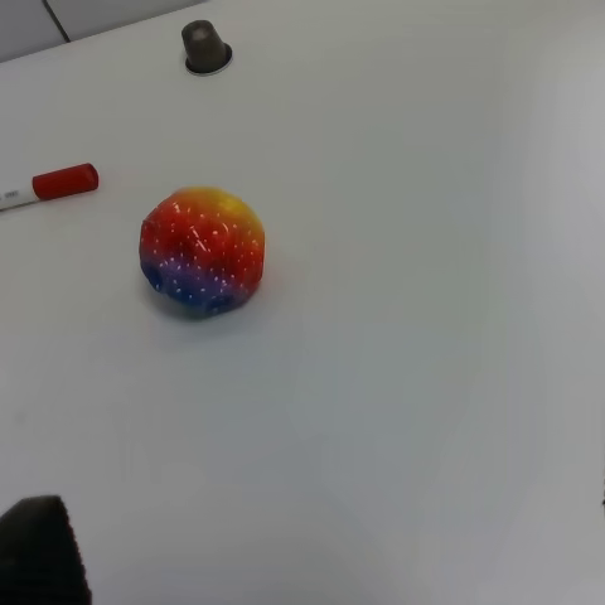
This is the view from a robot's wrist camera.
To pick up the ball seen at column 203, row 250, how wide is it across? 0.063 m.
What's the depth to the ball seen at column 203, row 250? 0.387 m.
